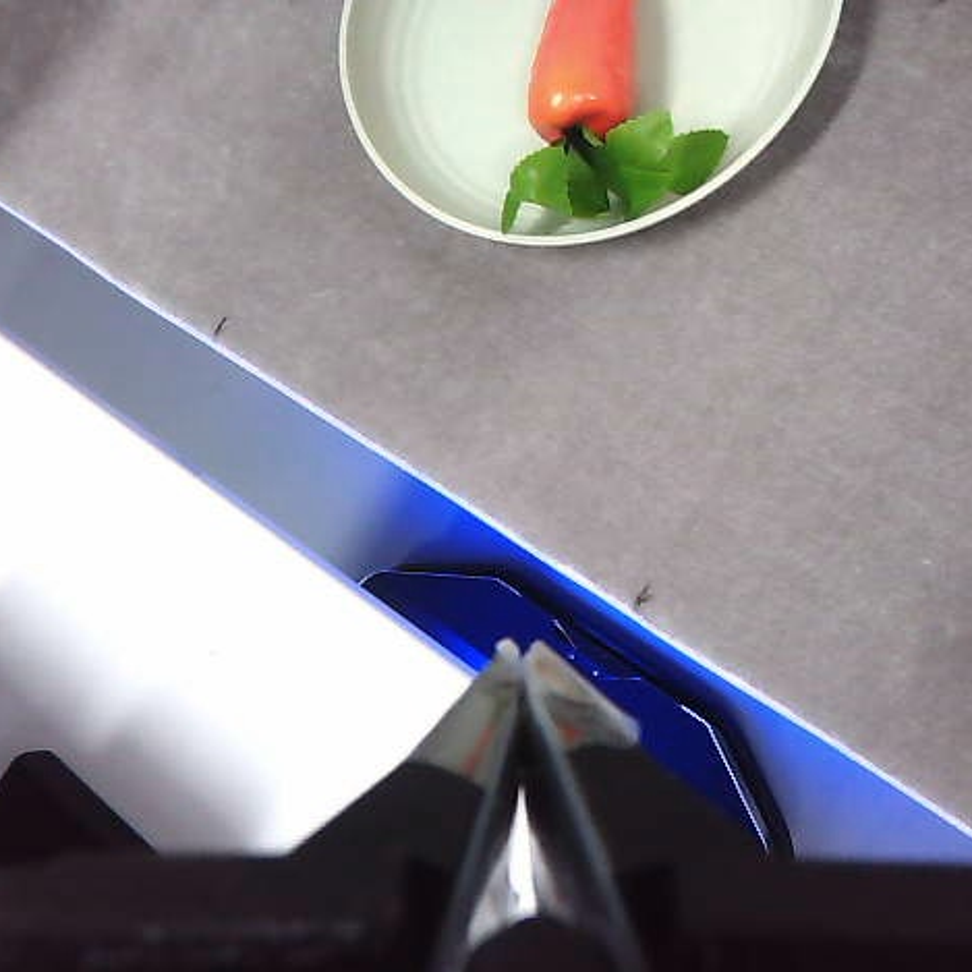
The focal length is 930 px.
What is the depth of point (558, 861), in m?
0.097
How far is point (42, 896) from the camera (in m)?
0.054
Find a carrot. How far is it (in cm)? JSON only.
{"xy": [583, 63], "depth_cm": 34.6}
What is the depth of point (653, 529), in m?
0.345
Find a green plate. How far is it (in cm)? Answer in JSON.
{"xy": [446, 104], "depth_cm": 40.2}
